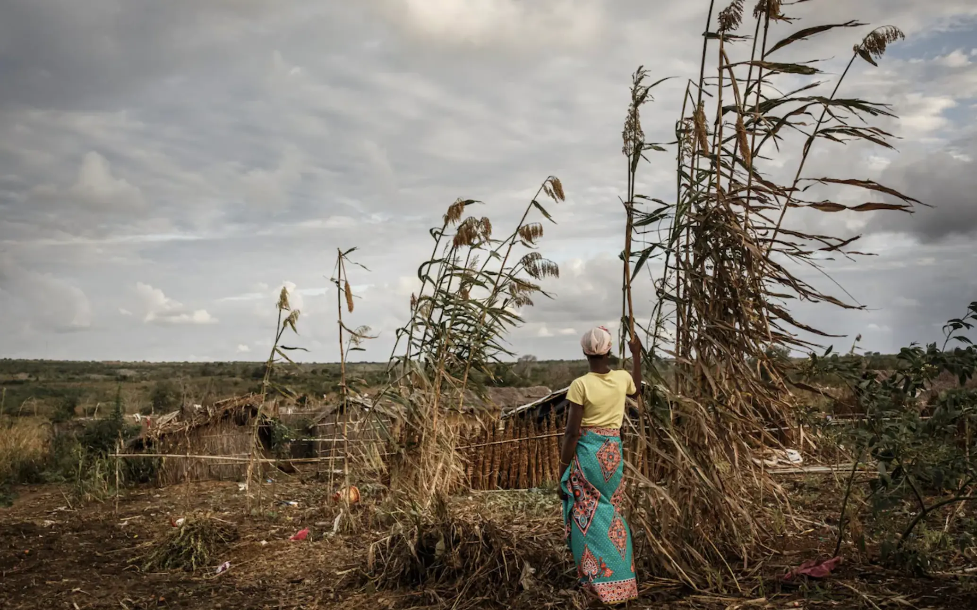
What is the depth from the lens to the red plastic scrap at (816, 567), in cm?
435.9
